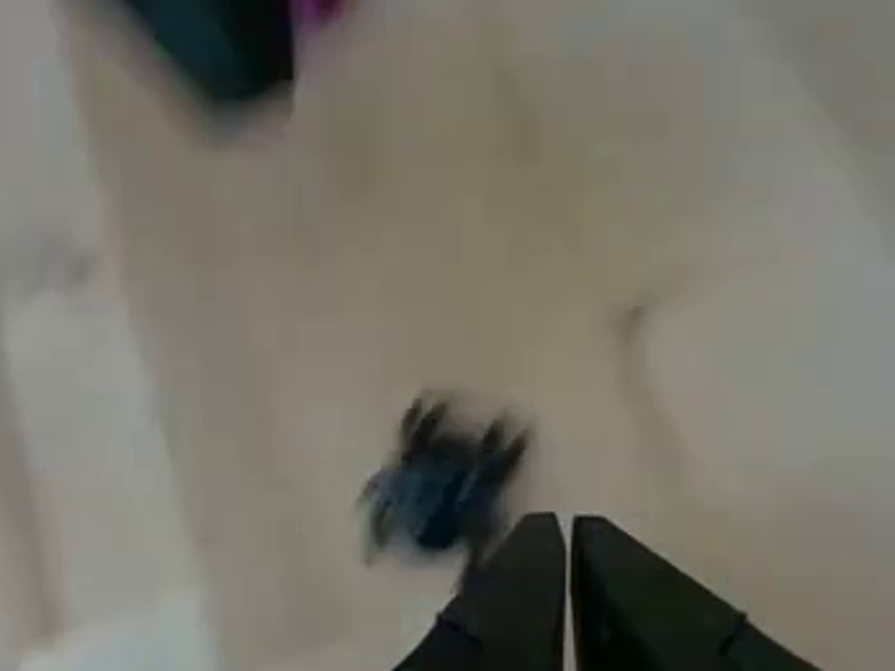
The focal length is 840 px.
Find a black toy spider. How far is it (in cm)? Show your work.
Location: (435, 492)
Endpoints: (385, 468), (497, 506)
Apparent span = sqrt((497 - 385)^2 + (506 - 468)^2) = 118 px
Physical span: about 2.1 cm
Distance = focal length * physical span / apparent span = 840 * 2.1 / 118 = 14.9 cm
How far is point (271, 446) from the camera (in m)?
0.154
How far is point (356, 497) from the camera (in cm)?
14.7
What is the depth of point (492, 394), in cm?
14.4
